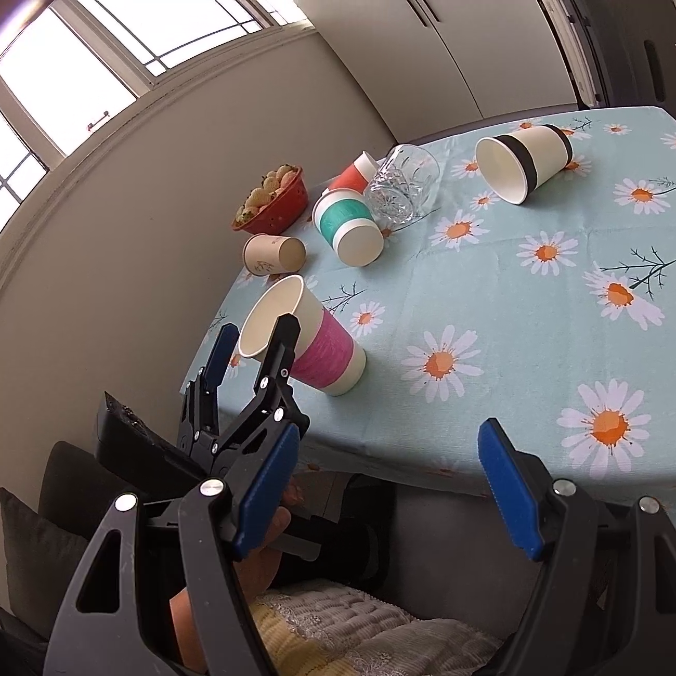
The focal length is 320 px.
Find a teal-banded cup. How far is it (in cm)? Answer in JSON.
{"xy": [342, 217], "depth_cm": 33.3}
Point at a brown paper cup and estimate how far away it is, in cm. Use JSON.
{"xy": [267, 254], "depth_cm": 42.5}
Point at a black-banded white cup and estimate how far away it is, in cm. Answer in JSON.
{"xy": [515, 163], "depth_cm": 24.1}
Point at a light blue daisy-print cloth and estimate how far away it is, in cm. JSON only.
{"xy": [556, 315], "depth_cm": 20.8}
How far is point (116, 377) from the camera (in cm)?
56.2
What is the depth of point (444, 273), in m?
0.291
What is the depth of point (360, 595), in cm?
38.8
